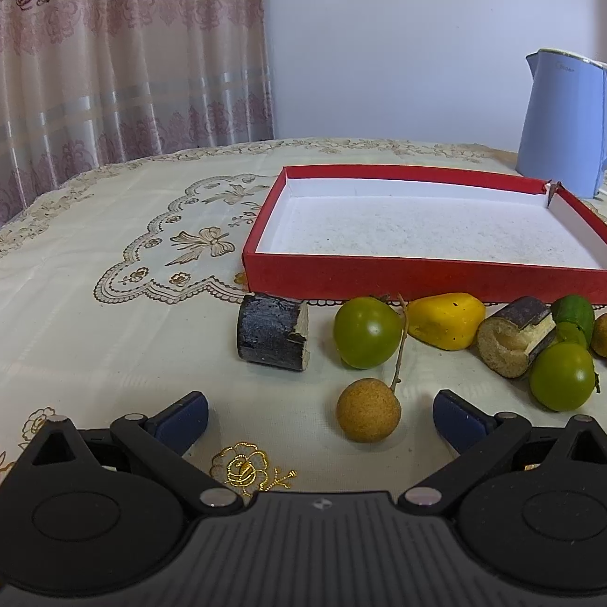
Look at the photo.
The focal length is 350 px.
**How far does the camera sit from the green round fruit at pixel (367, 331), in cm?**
About 16.4 centimeters

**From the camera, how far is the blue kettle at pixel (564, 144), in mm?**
About 388 millimeters

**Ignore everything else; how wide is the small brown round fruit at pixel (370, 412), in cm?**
About 2.5 centimeters

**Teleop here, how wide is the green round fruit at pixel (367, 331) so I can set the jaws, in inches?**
About 1.3 inches

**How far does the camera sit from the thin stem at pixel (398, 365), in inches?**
About 6.8 inches

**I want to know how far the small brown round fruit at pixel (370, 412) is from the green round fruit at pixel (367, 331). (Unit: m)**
About 0.043 meters

